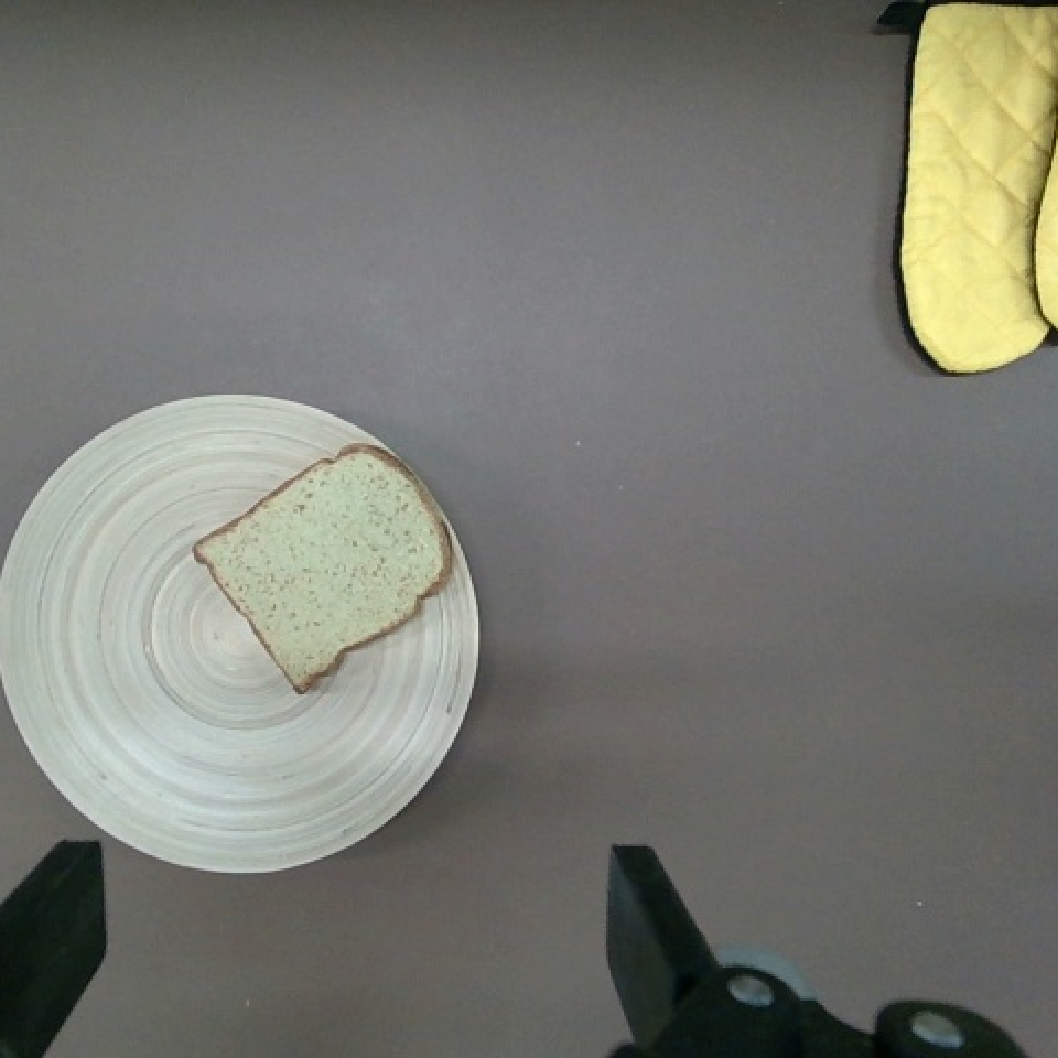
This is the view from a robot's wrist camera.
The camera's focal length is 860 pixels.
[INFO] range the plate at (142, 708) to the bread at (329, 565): 16.3 cm
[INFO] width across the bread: 14.3 cm
